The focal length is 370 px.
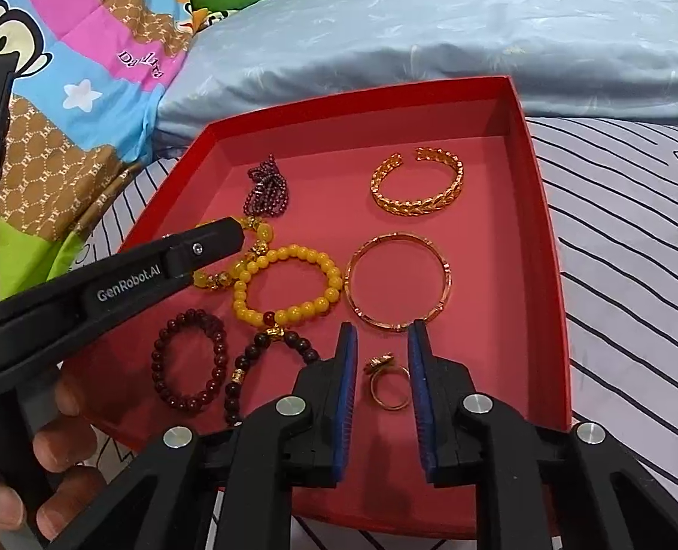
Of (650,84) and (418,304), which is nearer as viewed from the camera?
(418,304)

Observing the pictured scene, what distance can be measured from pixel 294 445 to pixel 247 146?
0.883 ft

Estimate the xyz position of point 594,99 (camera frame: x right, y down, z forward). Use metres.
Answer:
(0.237, -0.163, 0.258)

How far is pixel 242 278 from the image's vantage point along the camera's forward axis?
22.1cm

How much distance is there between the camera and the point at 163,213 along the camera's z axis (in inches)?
9.66

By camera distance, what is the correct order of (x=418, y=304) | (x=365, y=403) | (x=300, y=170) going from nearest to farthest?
(x=365, y=403) → (x=418, y=304) → (x=300, y=170)

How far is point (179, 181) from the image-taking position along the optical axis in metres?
0.258

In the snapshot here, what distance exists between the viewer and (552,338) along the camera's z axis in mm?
109

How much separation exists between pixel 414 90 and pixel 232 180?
16.6 cm

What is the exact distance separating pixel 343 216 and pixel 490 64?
0.206 m

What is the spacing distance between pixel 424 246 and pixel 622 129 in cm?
18.3

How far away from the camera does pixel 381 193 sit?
0.758 feet

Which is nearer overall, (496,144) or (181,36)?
(496,144)

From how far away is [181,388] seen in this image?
0.192 meters

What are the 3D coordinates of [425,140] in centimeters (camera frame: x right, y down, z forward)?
(6.1, -9.6, 24.7)

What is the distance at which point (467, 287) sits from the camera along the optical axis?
174mm

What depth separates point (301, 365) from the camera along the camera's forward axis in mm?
178
